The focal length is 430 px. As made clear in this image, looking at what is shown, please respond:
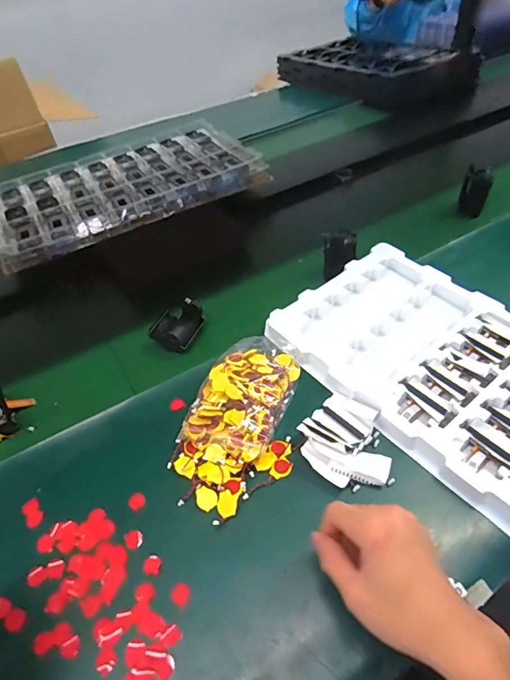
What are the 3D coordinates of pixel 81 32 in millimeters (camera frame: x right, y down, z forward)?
(-792, -1406, 1980)

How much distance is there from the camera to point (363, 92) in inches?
48.07

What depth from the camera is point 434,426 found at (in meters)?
0.454

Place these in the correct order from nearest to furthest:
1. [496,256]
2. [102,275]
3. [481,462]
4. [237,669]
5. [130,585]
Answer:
[237,669] → [130,585] → [481,462] → [496,256] → [102,275]

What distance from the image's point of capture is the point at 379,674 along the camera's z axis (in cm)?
33.3

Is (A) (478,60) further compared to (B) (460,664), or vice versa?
(A) (478,60)

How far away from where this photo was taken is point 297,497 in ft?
1.407

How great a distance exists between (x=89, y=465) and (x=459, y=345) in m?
0.450

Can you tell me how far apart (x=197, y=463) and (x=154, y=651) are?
0.529ft

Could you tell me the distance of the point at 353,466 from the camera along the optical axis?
43.4 cm

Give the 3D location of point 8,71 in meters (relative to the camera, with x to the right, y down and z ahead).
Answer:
(-0.598, -0.651, 1.049)

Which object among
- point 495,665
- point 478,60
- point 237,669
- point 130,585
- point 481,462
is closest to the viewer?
point 495,665

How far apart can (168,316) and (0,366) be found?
0.280m

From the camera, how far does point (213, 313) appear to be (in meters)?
0.619

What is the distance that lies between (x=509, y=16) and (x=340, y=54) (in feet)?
1.798

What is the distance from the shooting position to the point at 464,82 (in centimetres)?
119.1

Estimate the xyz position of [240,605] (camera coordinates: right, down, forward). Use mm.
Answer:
(-12, 227, 370)

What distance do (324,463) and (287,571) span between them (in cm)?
10.4

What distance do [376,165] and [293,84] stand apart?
25.62 inches

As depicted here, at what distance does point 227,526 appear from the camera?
0.413 meters

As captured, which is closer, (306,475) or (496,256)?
(306,475)

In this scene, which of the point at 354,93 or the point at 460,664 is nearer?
the point at 460,664

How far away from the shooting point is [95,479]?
45.2cm
